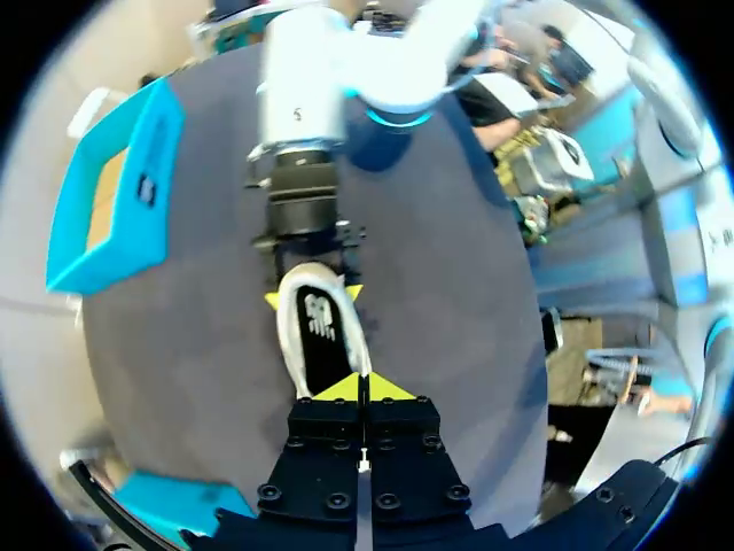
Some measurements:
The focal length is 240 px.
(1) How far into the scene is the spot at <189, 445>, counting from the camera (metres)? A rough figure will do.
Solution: about 0.26 metres
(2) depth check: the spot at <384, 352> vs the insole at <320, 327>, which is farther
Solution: the spot at <384, 352>
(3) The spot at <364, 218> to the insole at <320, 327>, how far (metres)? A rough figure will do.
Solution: about 0.18 metres
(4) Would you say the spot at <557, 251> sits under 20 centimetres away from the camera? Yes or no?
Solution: no
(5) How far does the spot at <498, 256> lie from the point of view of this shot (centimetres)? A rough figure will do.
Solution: about 39 centimetres
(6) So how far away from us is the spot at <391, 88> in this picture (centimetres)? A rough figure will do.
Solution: about 19 centimetres
